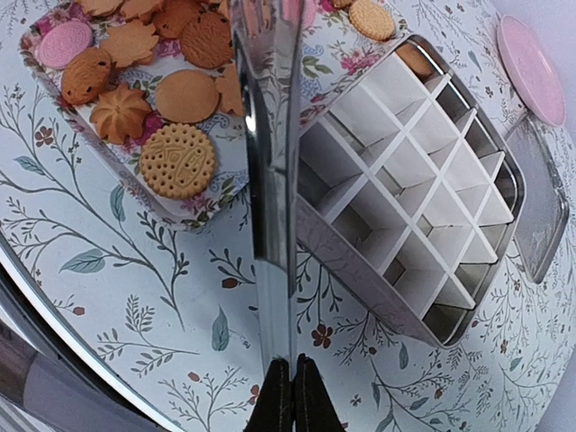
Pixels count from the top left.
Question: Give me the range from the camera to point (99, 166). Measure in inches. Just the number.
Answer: 6.8

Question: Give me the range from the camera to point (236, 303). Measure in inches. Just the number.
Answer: 7.6

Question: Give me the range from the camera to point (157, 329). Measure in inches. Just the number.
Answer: 6.9

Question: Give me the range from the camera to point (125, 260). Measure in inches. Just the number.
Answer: 6.8

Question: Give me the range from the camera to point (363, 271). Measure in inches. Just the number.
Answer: 6.8

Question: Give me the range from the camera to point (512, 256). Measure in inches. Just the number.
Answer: 11.5

